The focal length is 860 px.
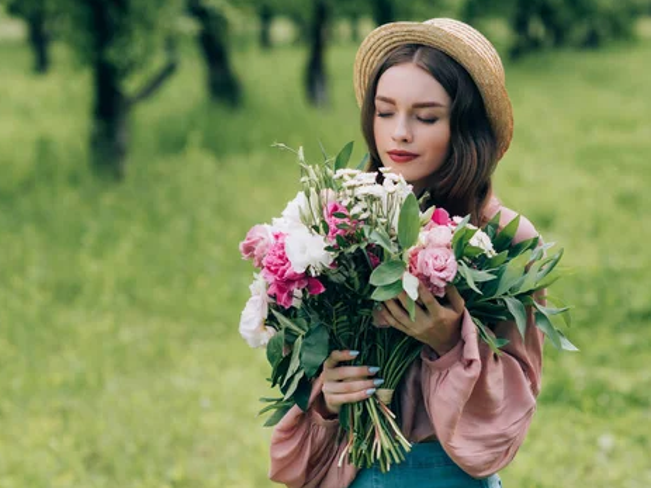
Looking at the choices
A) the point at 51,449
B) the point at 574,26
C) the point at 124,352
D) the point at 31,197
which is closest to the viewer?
the point at 51,449

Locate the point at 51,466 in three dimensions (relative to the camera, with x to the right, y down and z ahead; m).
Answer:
(-1.50, 1.21, 4.70)

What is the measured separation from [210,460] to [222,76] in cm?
1007

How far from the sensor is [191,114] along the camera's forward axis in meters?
13.4

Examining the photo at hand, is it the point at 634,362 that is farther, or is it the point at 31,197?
the point at 31,197

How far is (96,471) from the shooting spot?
4780 millimetres

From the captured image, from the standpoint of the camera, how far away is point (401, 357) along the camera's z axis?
224 centimetres

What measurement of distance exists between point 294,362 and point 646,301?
570 cm

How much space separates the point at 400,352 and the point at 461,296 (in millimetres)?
218

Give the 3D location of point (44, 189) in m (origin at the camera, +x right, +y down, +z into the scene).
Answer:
(-3.03, -0.59, 9.29)

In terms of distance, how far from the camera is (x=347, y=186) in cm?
208

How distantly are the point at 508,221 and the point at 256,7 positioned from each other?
32.5ft

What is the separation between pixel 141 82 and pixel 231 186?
541 cm

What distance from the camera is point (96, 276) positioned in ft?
24.2

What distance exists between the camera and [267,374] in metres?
6.06

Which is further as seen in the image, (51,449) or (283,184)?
(283,184)

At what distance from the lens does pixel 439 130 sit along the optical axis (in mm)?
2322

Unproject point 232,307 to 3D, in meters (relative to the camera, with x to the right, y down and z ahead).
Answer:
(-0.77, 0.52, 7.14)

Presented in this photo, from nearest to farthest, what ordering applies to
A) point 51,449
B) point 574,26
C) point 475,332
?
point 475,332 → point 51,449 → point 574,26

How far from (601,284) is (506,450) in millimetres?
5729

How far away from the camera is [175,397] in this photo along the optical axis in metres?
5.64

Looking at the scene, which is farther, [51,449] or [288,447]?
[51,449]

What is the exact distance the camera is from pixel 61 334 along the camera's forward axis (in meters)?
6.43
